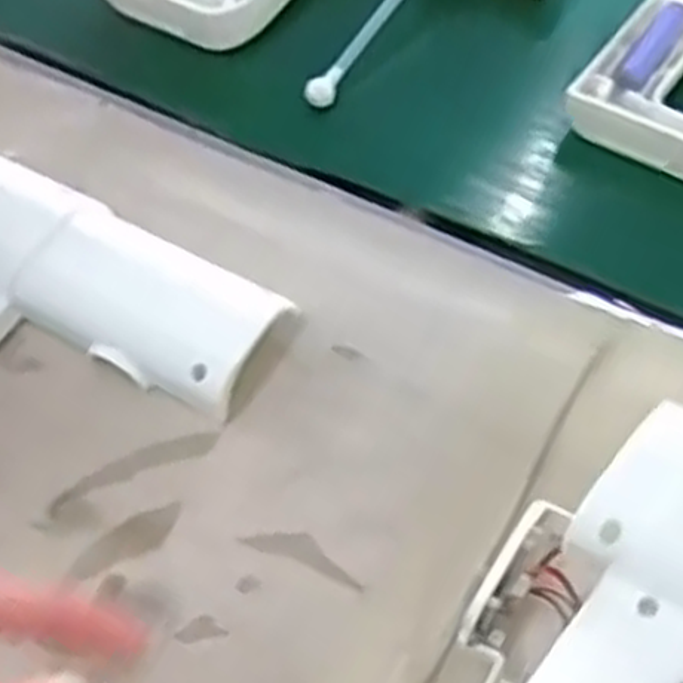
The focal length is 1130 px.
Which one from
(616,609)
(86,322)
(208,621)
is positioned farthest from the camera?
(86,322)

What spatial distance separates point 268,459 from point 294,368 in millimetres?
44

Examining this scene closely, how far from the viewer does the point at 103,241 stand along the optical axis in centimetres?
49.5

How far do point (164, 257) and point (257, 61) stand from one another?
0.16 meters

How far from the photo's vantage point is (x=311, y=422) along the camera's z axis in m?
0.48

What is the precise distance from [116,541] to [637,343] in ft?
0.77

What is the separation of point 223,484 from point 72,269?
116 millimetres

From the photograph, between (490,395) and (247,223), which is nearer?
(490,395)

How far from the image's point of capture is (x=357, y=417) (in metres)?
0.48

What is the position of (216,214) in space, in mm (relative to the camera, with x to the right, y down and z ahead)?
(-60, -60, 543)

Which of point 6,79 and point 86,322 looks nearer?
point 86,322

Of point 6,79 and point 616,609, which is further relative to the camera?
point 6,79

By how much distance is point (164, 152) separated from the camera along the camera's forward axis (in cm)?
55.5

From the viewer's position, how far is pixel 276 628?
1.428ft

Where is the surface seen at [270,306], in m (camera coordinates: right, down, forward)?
(-0.030, -0.014, 0.480)

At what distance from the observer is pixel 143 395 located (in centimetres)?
48.5

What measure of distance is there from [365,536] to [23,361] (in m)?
0.17

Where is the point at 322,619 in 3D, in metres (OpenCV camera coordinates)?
(-0.007, 0.109, 0.436)

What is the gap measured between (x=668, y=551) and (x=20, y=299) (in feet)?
0.98

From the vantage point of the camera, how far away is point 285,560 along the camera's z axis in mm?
448

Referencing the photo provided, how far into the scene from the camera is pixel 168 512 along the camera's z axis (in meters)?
0.46

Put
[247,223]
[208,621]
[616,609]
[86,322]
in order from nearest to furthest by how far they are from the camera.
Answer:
[616,609] → [208,621] → [86,322] → [247,223]

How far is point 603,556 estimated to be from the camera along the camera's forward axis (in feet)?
1.12
